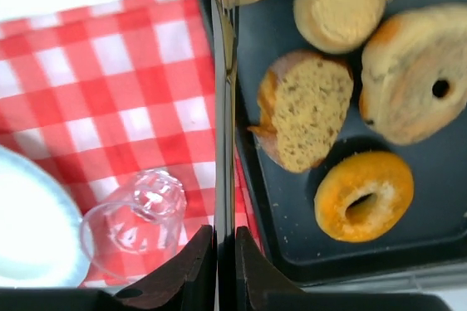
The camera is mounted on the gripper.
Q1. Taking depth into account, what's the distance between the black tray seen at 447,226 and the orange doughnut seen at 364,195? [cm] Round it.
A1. 12 centimetres

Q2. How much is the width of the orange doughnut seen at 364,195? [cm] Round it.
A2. 10 centimetres

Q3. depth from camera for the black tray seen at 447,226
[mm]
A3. 352 millimetres

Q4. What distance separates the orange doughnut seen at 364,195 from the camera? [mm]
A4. 307 millimetres

